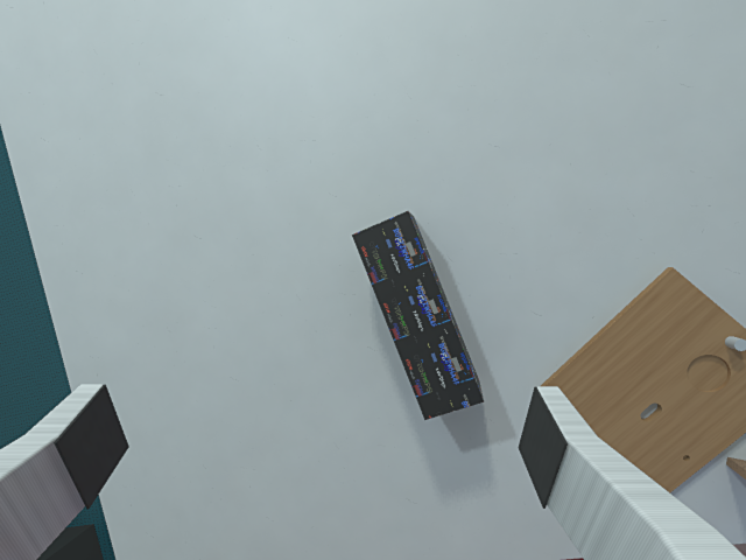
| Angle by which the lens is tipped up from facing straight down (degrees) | 12 |
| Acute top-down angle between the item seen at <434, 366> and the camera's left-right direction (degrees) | 68 |
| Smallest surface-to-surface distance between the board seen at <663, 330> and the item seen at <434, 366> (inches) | 2 |
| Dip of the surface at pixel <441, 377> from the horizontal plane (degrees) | 0 |
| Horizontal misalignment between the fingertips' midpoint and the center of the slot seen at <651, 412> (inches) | 9 |
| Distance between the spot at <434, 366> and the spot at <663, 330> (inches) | 8 |
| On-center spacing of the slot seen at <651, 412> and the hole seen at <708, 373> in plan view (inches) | 2 |
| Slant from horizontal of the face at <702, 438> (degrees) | 0 |
